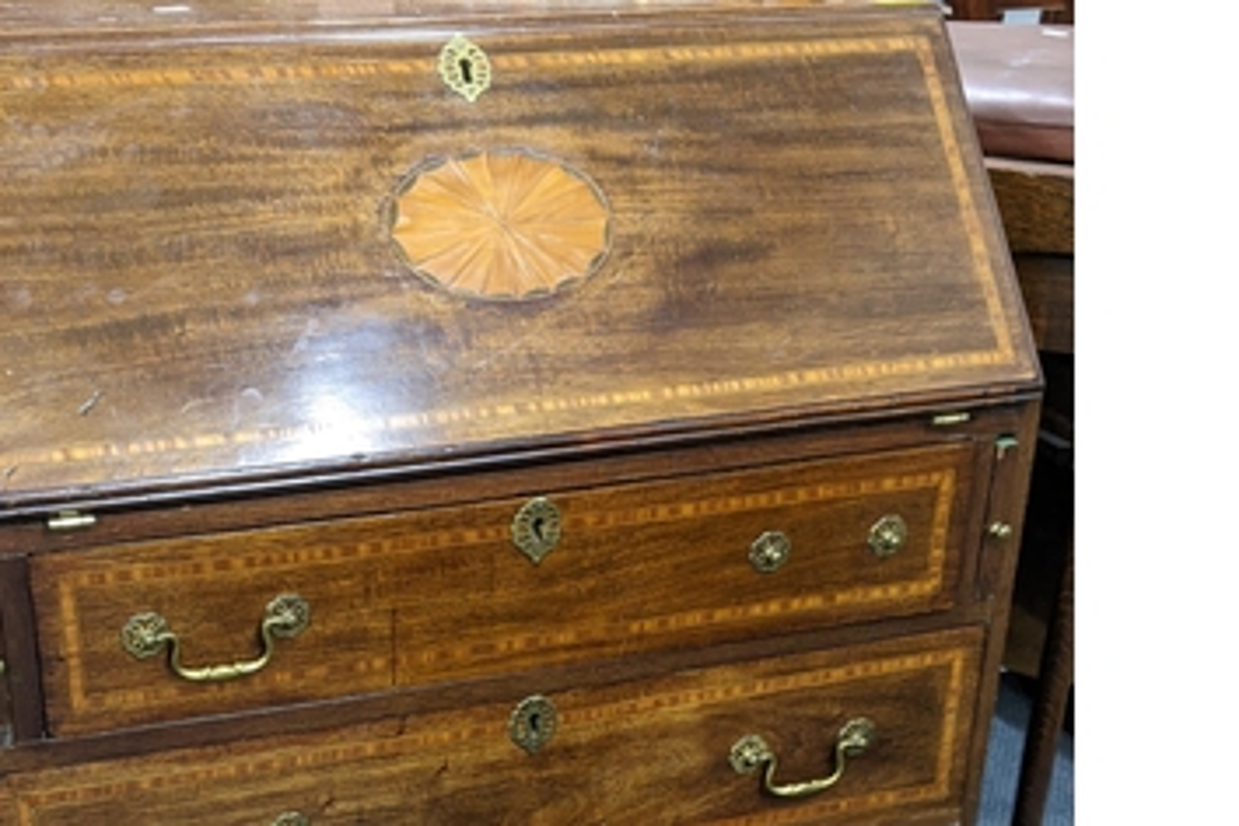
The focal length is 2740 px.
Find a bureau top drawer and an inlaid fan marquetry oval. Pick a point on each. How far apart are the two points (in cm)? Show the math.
Bureau top drawer: at (491, 589), depth: about 189.7 cm
Inlaid fan marquetry oval: at (502, 225), depth: about 189.7 cm
Offset in the image plane: about 25.2 cm
Depth offset = 189.7 - 189.7 = 0.0 cm
Straight-line distance = sqrt(offset in the image plane^2 + depth offset^2) = sqrt(25.2^2 + 0.0^2) = 25.2 cm
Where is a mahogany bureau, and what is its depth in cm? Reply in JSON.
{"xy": [425, 579], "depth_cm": 187.3}
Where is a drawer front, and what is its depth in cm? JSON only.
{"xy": [470, 799], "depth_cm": 197.4}
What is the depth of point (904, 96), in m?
2.015
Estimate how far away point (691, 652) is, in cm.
198.7
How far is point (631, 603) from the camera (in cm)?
194.3
